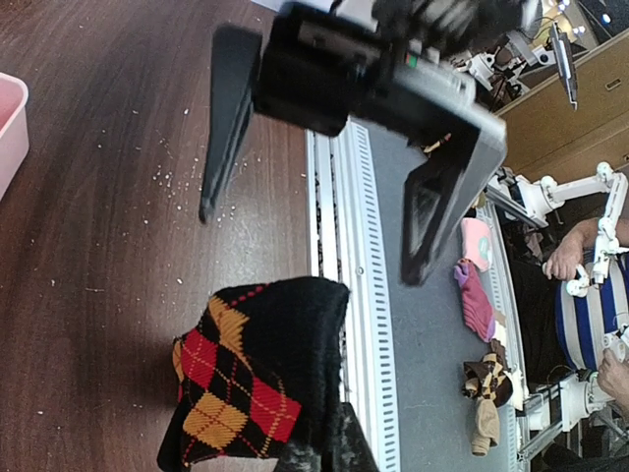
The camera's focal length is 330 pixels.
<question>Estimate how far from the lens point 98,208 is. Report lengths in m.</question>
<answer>Close to 0.287 meters.</answer>
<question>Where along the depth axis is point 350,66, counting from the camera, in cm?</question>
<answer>Somewhere near 14.2 centimeters.</answer>
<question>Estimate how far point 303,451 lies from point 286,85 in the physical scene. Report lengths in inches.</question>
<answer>Roughly 6.2 inches.</answer>
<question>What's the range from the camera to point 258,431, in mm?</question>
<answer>Looks like 109 millimeters.</answer>
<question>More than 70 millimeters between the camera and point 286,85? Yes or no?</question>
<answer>yes</answer>
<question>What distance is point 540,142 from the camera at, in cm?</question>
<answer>The camera is 221.6 centimeters from point 540,142.</answer>
